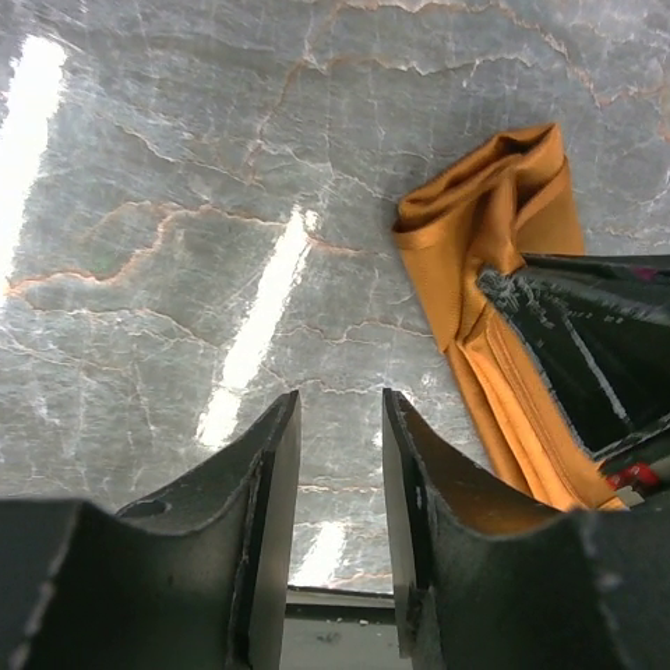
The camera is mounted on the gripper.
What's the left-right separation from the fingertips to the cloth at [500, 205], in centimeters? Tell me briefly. It's 6.1 cm right.
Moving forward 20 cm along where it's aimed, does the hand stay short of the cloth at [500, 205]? No
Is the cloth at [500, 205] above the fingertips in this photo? Yes.
